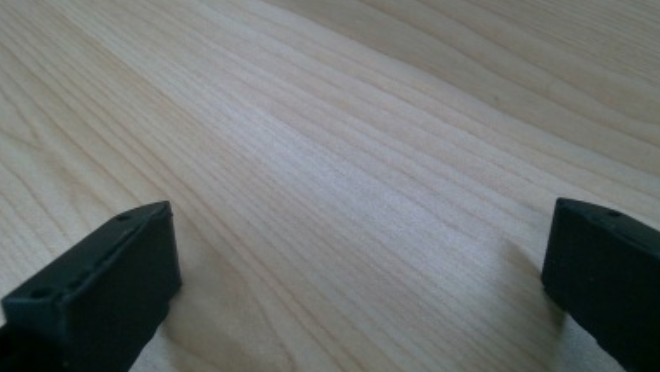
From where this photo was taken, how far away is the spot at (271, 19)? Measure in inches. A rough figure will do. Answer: 6 in.
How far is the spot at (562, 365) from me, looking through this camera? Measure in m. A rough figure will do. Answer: 0.09 m.
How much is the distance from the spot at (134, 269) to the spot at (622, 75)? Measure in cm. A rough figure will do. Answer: 16 cm.
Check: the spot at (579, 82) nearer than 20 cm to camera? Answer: Yep.
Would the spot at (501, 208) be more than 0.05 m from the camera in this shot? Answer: Yep.
